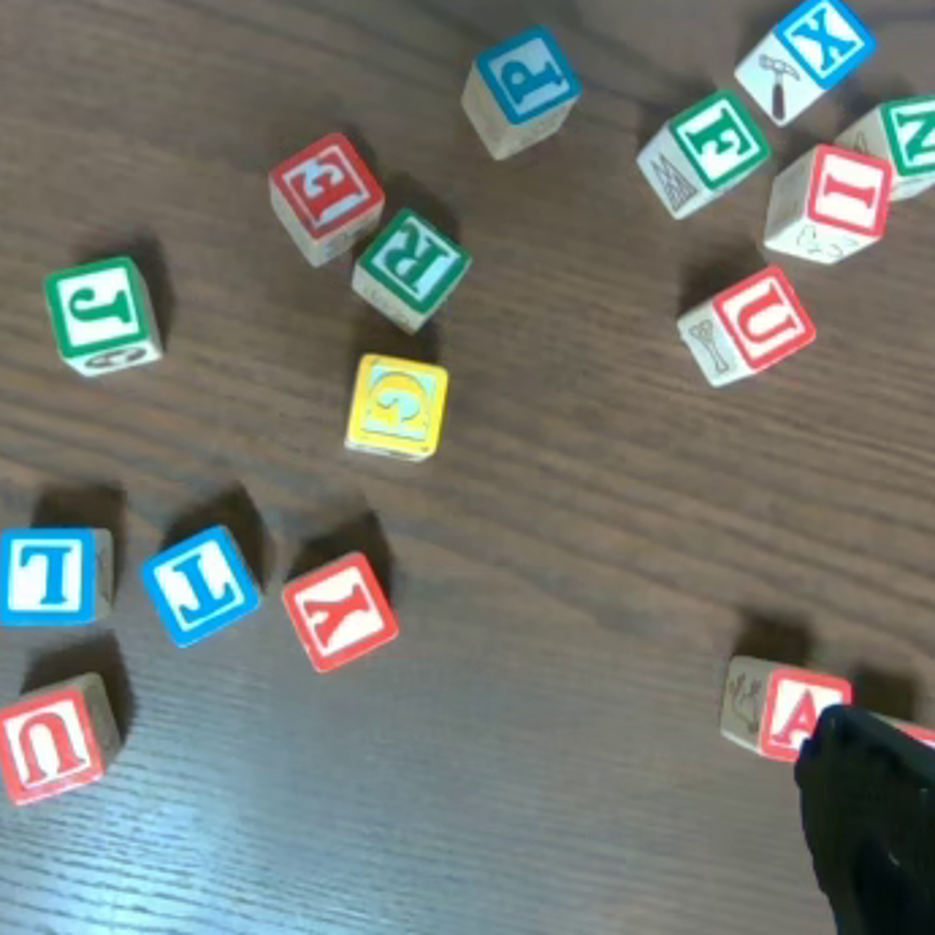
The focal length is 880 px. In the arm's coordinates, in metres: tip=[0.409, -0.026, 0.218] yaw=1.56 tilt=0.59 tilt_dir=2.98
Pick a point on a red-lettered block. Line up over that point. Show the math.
Red-lettered block: pixel (340, 608)
Going straight down, the gripper lands at: (308, 624)
Gap right in the image ≈ 0.010 m
Gap up in the image ≈ 0.005 m
Image right, in the arm's axes = (cos(yaw), sin(yaw)) = (cos(1.56), sin(1.56)) = (0.011, 1.000)
Image up, in the arm's axes = (-sin(yaw), cos(yaw)) = (-1.000, 0.011)
Move = gap right × image right + gap up × image up = 0.010 × (0.011, 1.000) + 0.005 × (-1.000, 0.011) = (-0.005, 0.010) m
Target = tip + move = (0.409, -0.026) + (-0.005, 0.010) = (0.404, -0.016) m
Length of the move = √((-0.005)² + 0.010²) = 0.011 m
Lined up already (within 0.02 m)? 0.011 < 0.02, so yes
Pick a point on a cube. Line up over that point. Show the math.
Cube: pixel (819, 42)
Going straight down, the gripper lands at: (308, 624)
Gap right in the image ≈ 0.181 m
Gap up in the image ≈ 0.210 m
Image right, in the arm's axes = (cos(yaw), sin(yaw)) = (cos(1.56), sin(1.56)) = (0.011, 1.000)
Image up, in the arm's axes = (-sin(yaw), cos(yaw)) = (-1.000, 0.011)
Move = gap right × image right + gap up × image up = 0.181 × (0.011, 1.000) + 0.210 × (-1.000, 0.011) = (-0.208, 0.183) m
Target = tip + move = (0.409, -0.026) + (-0.208, 0.183) = (0.201, 0.157) m
Length of the move = √((-0.208)² + 0.183²) = 0.277 m
Lined up already (within 0.02 m)? 0.277 ≥ 0.02, so no
